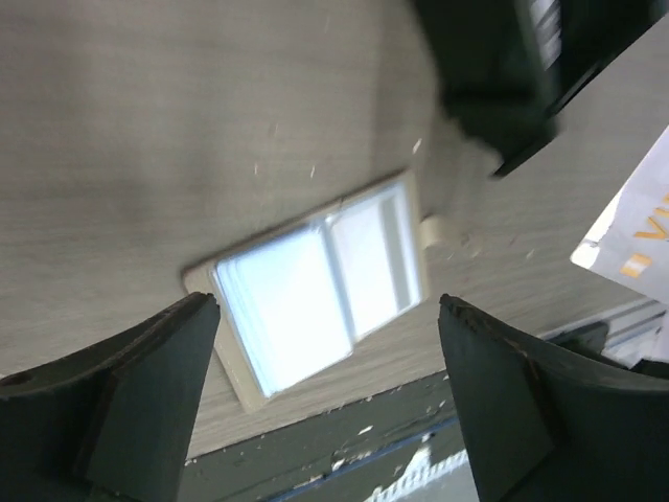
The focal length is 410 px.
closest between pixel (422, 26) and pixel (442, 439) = pixel (422, 26)
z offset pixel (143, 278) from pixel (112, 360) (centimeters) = 11.7
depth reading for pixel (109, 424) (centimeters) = 7.8
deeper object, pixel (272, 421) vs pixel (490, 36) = pixel (272, 421)
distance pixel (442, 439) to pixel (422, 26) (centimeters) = 34.9
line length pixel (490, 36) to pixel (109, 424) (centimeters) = 22.9
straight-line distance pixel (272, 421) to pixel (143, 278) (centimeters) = 13.3
